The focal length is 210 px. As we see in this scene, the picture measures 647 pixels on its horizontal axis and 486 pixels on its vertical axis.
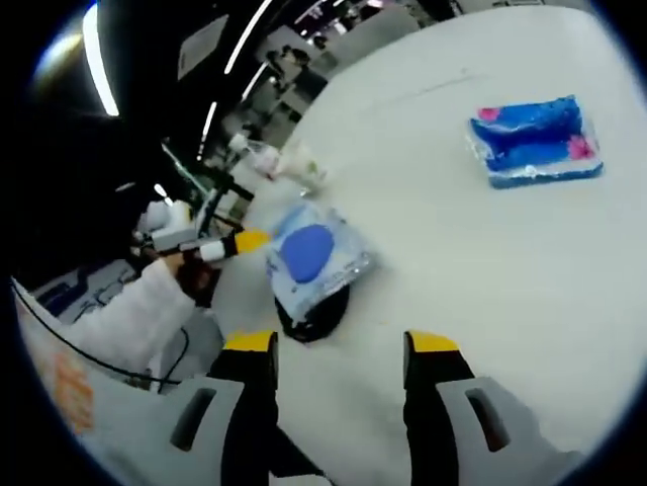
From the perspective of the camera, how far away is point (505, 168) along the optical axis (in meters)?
0.136

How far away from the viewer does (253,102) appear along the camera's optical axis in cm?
370.9

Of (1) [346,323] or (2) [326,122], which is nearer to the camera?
(1) [346,323]

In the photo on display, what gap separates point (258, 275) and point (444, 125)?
41.4 centimetres

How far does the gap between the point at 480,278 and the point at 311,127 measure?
66.6 cm

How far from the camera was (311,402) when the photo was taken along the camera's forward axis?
0.181 meters

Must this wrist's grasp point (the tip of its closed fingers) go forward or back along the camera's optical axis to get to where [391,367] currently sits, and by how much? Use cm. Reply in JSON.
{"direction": "forward", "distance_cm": 2.1}

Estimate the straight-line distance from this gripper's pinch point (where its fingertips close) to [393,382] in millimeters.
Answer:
74

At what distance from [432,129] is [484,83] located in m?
0.127

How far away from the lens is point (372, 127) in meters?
0.347

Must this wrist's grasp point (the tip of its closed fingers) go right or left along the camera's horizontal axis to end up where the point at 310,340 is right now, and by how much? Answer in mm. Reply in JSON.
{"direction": "left", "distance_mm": 38}

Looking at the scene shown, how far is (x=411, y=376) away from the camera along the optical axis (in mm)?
73

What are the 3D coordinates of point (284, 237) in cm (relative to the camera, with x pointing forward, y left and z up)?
(32.5, 7.8, -0.2)

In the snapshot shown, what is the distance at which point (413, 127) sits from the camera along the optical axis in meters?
0.263

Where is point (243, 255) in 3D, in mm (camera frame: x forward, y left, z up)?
(541, 250, -52)

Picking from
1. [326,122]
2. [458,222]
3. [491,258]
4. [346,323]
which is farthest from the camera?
[326,122]

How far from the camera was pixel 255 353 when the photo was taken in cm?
7.8

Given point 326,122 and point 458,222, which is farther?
point 326,122

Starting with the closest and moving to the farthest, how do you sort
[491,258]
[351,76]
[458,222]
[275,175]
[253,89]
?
[491,258]
[458,222]
[275,175]
[351,76]
[253,89]

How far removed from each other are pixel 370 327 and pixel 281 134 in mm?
4720

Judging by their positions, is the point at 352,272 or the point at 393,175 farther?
the point at 393,175

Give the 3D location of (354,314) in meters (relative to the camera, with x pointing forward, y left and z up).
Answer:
(0.204, -0.019, -0.078)

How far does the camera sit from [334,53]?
6.145ft

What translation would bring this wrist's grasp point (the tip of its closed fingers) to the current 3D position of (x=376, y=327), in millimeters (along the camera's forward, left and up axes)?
(51, -26, -27)

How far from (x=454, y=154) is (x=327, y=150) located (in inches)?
11.90

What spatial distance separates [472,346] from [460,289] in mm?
46

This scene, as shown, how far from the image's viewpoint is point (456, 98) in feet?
0.728
